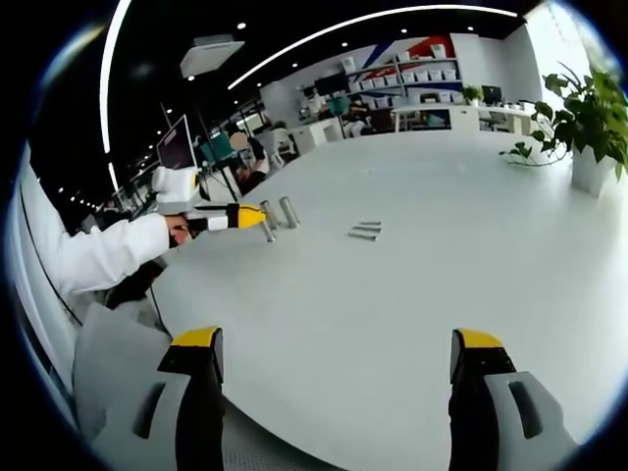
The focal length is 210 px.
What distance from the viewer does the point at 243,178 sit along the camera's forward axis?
2.37m

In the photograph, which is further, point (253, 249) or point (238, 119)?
point (238, 119)

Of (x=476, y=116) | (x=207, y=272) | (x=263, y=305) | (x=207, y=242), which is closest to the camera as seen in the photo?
(x=263, y=305)

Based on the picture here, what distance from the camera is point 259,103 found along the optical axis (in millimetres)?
4891

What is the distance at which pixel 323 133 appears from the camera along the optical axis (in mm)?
3621

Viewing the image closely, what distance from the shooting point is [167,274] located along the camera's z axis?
0.45 meters

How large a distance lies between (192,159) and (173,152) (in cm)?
18.3

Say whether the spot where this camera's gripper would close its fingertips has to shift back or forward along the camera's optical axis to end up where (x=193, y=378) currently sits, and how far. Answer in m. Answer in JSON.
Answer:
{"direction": "back", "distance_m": 0.069}

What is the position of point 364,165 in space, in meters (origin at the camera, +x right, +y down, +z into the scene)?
(0.117, -0.236, 0.624)

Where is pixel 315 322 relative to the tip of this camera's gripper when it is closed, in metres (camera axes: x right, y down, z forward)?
(-0.018, 0.035, 0.104)

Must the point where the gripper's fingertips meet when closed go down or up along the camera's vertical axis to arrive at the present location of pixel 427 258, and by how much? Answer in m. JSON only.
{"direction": "up", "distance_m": 0.036}

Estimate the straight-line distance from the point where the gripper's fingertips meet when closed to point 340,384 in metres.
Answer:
0.08

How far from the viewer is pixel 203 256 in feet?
1.50

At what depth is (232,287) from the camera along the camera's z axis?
1.073 ft

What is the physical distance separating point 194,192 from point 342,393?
0.34 m

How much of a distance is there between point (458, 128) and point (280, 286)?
9.837ft

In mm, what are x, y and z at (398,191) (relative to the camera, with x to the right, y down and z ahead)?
(154, -103, 423)

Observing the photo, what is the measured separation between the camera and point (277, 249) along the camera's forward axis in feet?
1.25

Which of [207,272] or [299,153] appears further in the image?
[299,153]

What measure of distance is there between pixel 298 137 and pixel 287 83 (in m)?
2.94

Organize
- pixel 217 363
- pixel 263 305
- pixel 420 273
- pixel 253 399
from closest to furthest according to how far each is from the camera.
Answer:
pixel 217 363 < pixel 253 399 < pixel 420 273 < pixel 263 305

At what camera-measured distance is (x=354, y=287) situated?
257mm

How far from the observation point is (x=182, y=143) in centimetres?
62.5

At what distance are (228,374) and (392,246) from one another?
284 millimetres

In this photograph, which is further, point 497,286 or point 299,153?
point 299,153

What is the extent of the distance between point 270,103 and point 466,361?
6.61m

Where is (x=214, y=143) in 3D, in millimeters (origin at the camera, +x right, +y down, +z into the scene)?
(-1112, -941, 1660)
